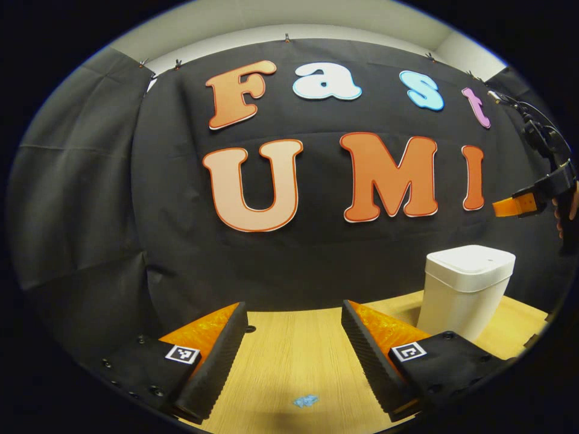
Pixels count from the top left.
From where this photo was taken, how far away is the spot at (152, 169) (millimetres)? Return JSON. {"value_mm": 539}
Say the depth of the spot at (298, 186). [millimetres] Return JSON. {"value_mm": 564}
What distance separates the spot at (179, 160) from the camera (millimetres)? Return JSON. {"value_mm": 584}
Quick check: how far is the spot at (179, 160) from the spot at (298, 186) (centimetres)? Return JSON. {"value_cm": 44.0}
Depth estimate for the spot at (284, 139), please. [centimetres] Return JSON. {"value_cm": 55.3}
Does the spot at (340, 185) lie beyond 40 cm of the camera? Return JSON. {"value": true}
